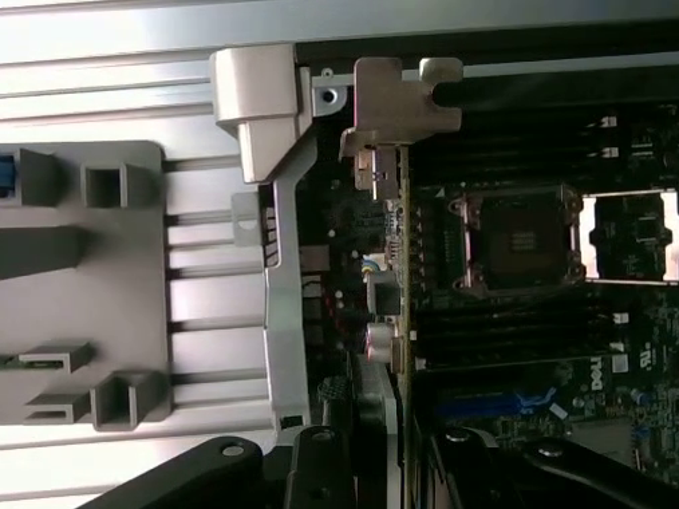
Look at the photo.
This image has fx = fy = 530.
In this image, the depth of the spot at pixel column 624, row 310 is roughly 375 millimetres.
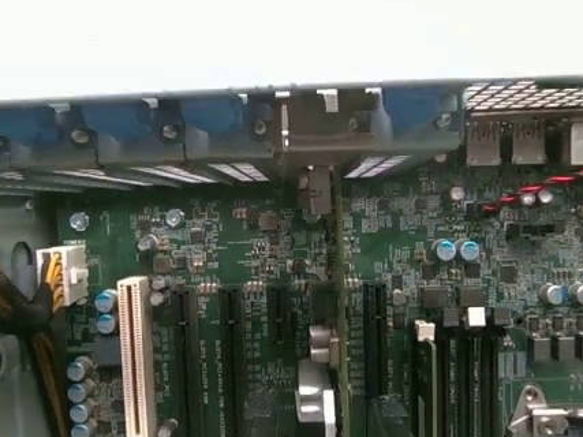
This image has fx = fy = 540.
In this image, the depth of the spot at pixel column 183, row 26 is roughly 80 millimetres.
